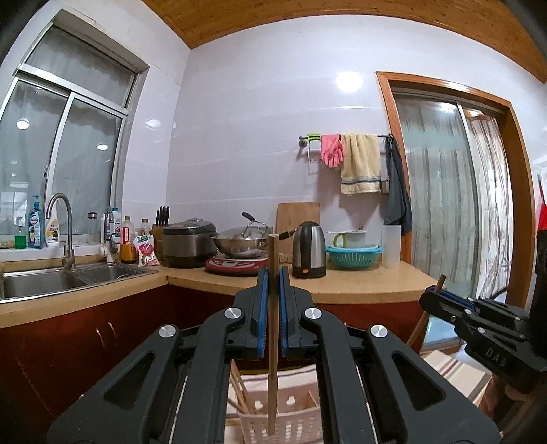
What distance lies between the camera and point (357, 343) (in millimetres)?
64

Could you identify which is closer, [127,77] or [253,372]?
[253,372]

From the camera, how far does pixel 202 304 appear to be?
786 mm

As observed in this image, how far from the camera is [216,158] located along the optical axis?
142.8cm

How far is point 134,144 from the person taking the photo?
1.193 meters

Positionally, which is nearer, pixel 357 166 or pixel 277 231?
pixel 357 166

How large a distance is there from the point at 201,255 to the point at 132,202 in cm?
70.6

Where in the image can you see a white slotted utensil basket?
(290, 420)

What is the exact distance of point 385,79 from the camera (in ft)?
3.536

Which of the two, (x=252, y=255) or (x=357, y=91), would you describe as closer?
(x=252, y=255)

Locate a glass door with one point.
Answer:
(440, 205)

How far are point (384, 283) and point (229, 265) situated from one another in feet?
2.082

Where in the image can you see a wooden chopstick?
[272,342]

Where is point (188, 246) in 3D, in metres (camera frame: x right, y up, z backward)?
(-0.419, -0.124, -0.974)

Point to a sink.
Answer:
(44,283)

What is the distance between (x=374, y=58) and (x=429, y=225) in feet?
4.365

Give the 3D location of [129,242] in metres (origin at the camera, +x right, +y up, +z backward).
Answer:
(-0.821, -0.122, -0.985)

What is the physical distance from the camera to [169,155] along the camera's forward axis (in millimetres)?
1561

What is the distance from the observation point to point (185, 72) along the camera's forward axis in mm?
1584

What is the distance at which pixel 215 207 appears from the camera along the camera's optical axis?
4.635 feet

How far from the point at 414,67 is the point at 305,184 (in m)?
1.333
